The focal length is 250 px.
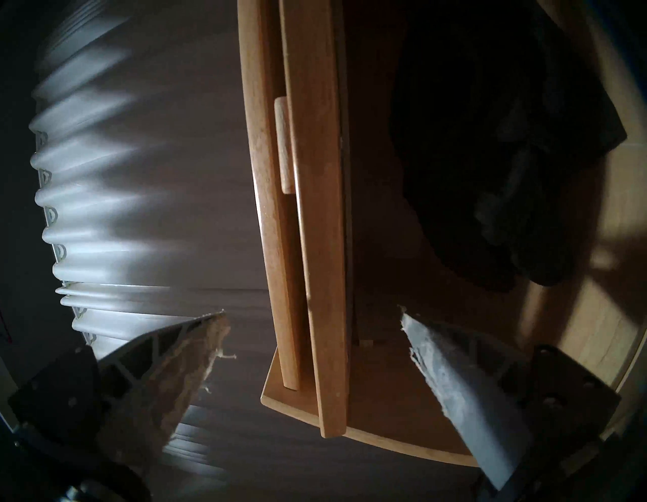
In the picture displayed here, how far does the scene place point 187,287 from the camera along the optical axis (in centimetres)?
112.2

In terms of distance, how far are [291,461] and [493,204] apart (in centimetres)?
193.1

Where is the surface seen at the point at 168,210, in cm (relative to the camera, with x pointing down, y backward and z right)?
(-17.1, -103.0, -66.4)

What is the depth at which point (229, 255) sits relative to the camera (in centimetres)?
105.2

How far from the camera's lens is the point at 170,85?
0.872 metres

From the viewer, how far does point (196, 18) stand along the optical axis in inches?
30.11

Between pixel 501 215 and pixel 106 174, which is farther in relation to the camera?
pixel 106 174

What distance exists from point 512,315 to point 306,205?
22.2cm

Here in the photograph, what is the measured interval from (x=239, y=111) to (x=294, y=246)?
93.4 cm

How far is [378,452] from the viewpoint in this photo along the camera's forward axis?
1.318m

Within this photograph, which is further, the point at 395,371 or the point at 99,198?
the point at 99,198

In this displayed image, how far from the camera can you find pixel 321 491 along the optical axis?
1.536m

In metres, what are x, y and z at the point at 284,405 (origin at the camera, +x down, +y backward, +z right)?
(0.125, -0.187, -0.028)

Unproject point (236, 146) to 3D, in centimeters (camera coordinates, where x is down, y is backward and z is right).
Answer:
(-39.7, -92.1, -31.8)

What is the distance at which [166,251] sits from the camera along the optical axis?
1084 mm

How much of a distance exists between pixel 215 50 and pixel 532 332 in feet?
3.850

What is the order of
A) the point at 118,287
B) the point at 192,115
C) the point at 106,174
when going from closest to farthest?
the point at 192,115 < the point at 106,174 < the point at 118,287

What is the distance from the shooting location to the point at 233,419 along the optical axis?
1.349 meters

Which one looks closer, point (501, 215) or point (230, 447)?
point (501, 215)

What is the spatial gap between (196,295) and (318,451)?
3.918 feet

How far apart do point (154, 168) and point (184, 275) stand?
1.617 ft

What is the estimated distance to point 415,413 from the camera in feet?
0.554

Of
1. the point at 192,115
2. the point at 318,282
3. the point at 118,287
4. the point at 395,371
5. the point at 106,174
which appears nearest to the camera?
the point at 318,282
